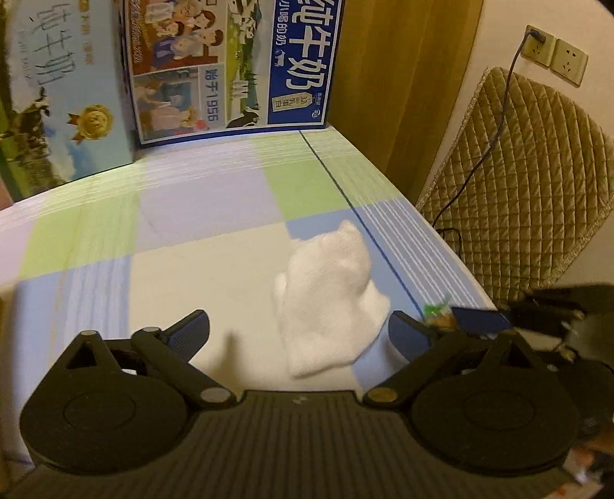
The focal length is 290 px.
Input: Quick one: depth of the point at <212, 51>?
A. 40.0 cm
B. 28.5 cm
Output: B
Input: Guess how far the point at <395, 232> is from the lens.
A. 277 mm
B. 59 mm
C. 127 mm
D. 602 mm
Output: A
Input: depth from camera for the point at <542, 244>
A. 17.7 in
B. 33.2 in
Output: A
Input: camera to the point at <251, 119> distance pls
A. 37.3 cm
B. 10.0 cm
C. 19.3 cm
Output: A
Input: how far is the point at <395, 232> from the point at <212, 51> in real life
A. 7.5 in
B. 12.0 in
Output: B
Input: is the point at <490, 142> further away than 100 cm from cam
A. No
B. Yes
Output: A
